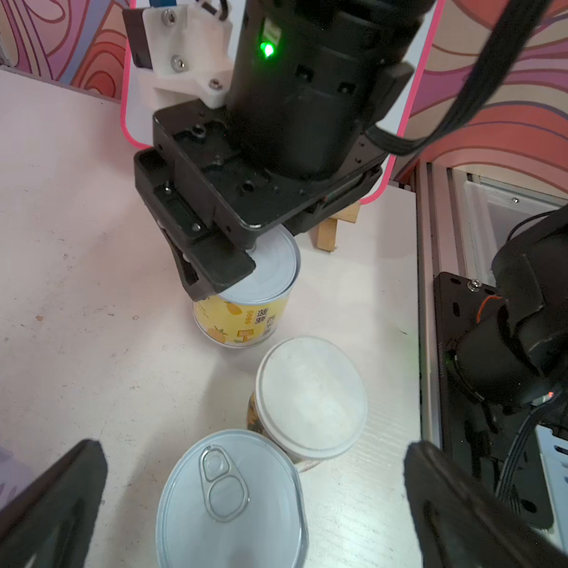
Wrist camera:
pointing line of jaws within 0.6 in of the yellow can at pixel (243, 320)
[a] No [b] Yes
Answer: [a] No
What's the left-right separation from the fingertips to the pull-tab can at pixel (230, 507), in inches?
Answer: 0.5 in left
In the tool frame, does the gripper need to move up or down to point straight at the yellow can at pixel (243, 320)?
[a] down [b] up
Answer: [a] down
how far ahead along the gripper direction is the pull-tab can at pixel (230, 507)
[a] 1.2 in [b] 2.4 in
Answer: [a] 1.2 in
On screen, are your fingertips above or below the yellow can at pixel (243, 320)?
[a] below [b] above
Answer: [a] below
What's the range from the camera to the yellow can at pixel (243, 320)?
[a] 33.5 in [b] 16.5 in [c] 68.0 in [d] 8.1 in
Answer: [d] 8.1 in
